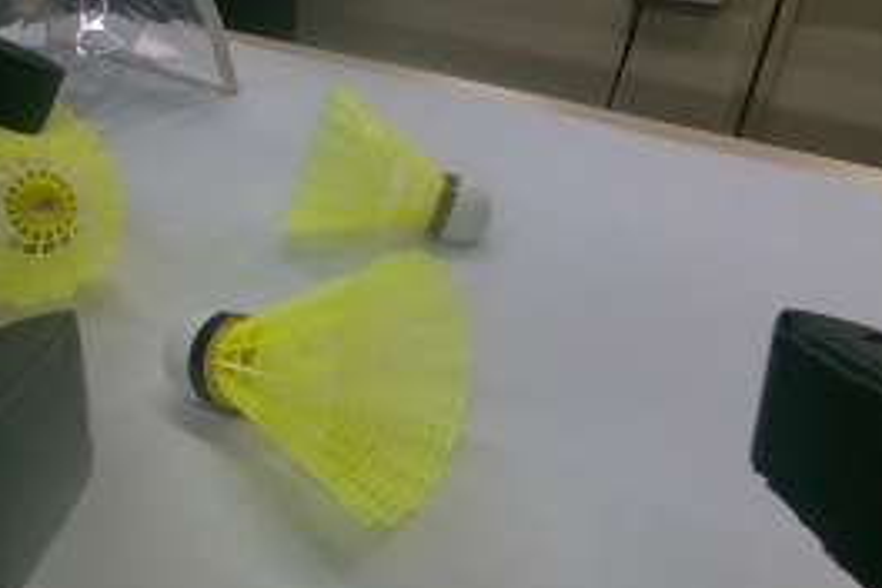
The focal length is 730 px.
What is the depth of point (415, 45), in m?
1.690
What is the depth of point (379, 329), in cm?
19.1
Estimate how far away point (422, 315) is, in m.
0.190
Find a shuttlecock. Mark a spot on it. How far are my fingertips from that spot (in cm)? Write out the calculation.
Where the fingertips would meet: at (413, 331), depth ≈ 11.2 cm
Shuttlecock: at (375, 392), depth ≈ 19.8 cm
Forward = object depth - fingertip depth = 19.8 - 11.2 = 8.6 cm
Right of the fingertips ≈ -0.4 cm
Down from the fingertips ≈ 2.2 cm
Total distance = sqrt(forward^2 + right^2 + down^2) = sqrt(8.6^2 + (-0.4)^2 + 2.2^2) = 8.9 cm
